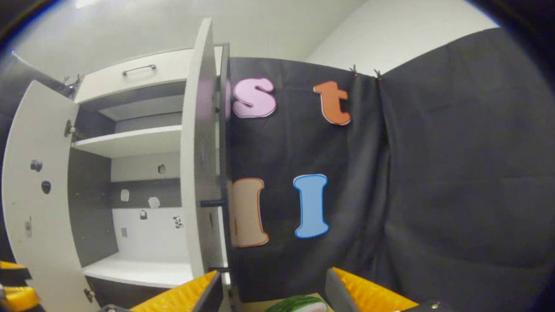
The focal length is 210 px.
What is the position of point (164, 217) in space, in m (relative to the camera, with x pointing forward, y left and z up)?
(0.656, 0.429, -0.250)

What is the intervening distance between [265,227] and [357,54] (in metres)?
1.695

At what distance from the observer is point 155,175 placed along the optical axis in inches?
26.76

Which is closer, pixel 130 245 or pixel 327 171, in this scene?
pixel 130 245

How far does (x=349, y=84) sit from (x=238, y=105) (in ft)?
2.208

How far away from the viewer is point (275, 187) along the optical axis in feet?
2.772

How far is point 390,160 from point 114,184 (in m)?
1.316

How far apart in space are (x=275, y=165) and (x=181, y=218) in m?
0.455

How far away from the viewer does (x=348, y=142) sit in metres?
0.990

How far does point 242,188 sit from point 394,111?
939mm

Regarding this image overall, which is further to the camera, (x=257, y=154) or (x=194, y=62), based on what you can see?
(x=257, y=154)

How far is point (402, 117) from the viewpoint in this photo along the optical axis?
3.110ft

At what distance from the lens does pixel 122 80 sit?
1.519 ft

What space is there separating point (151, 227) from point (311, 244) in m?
0.696

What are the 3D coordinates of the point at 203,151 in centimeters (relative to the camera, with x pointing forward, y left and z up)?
(28.3, 10.6, 0.9)

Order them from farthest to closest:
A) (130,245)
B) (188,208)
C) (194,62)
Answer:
(130,245)
(194,62)
(188,208)

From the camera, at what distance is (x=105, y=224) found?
53.9 cm

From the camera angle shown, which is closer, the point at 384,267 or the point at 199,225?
the point at 199,225

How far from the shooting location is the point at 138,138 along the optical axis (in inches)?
19.07

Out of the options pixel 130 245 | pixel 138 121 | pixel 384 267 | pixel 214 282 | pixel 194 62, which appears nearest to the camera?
pixel 214 282

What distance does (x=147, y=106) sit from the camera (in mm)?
623

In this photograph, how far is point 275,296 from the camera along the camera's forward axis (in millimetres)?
746

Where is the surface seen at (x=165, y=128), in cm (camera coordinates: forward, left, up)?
(47.3, 28.7, 9.2)
